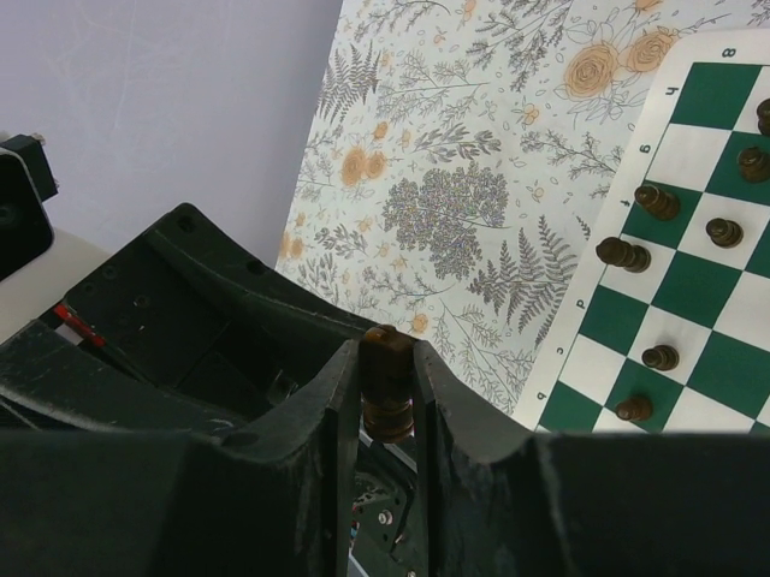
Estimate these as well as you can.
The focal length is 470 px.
1. If fog creeps into the image from the top edge, which of the small dark-brown wooden pawn at (662,357) or the small dark brown chess pawn at (752,159) is swallowed first?
the small dark brown chess pawn
2. If the photo is revealed on screen with an upward wipe, which of the small dark-brown wooden pawn at (662,357) or the small dark brown chess pawn at (752,159) shows up first?
the small dark-brown wooden pawn
3. Right or left: which direction should I push the board at (699,301) to widen its gap from the photo's centre line?
right
4. To close the horizontal gap between the small dark brown chess pawn at (752,159) and the gripper by moving only the small dark brown chess pawn at (752,159), should it be shifted right or left?
left
5. Suppose the picture is rotated 270 degrees counterclockwise. Is the small dark brown chess pawn at (752,159) then in the bottom or top half?
bottom
6. If the small dark-brown wooden pawn at (662,357) slid straight away from the gripper, which way would it move across this image, left or right?
right
